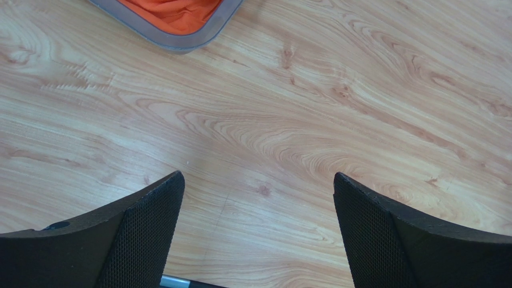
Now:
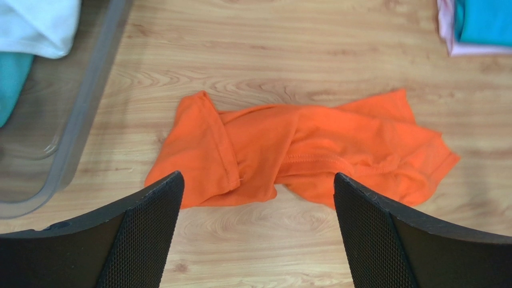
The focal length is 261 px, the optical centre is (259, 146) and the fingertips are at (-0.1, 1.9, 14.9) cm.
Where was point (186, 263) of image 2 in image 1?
[270, 188]
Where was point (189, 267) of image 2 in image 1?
[271, 193]
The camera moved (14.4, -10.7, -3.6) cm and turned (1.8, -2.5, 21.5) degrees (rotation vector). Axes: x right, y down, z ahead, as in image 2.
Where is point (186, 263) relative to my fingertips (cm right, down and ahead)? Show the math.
Same point in image 1: (270, 188)
Lens distortion: small
With the camera's turn undone = (270, 188) rotated by (-1.8, 2.5, -21.5) degrees = (298, 187)
Parallax in x = 298 - 186 = 112 px
Pixels from centre = 298 - 259 = 39 px
Depth = (focal length * move right - pixels from centre * move ahead) / parallax = (261 * 14.4 - 39 * (-3.6)) / 112 = (3758.4 - (-140.4)) / 112 = 3898.8 / 112 = 34.8 cm
Right of the camera ≈ -9.8 cm
Down from the camera ≈ 15.8 cm
From the fingertips = (right, down, depth) - fingertips = (-9.8, 15.8, 34.8) - (-0.1, 1.9, 14.9) = (-9.7, 13.9, 19.9) cm
Between the fingers? no
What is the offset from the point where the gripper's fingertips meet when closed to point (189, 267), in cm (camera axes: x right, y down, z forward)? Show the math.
Same point in image 1: (271, 193)
Lens distortion: small
With the camera's turn undone = (271, 193) rotated by (-1.8, 2.5, -21.5) degrees = (300, 192)
Parallax in x = 300 - 189 = 111 px
Pixels from centre = 300 - 259 = 41 px
Depth = (focal length * move right - pixels from centre * move ahead) / parallax = (261 * 14.4 - 41 * (-3.6)) / 111 = (3758.4 - (-147.6)) / 111 = 3906 / 111 = 35.2 cm
Right of the camera ≈ -9.6 cm
Down from the camera ≈ 16.5 cm
From the fingertips = (right, down, depth) - fingertips = (-9.6, 16.5, 35.2) - (-0.1, 1.9, 14.9) = (-9.5, 14.6, 20.3) cm
Between the fingers? no
